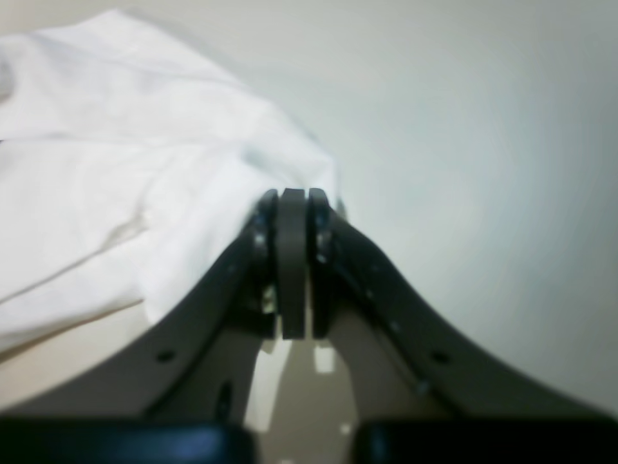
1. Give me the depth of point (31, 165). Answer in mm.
207 millimetres
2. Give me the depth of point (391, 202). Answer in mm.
206 millimetres
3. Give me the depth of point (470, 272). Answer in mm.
194 millimetres
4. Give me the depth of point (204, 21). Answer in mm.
237 millimetres
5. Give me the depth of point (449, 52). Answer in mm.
220 millimetres
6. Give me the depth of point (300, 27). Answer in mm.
230 millimetres
